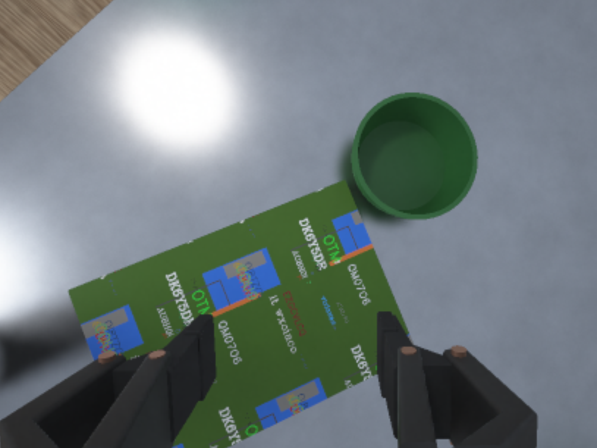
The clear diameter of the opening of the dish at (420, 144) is 104 mm.
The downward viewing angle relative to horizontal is 86°.
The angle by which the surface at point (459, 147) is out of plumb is 9°.
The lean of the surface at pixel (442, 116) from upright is 8°.
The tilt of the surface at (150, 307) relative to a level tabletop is 0°.
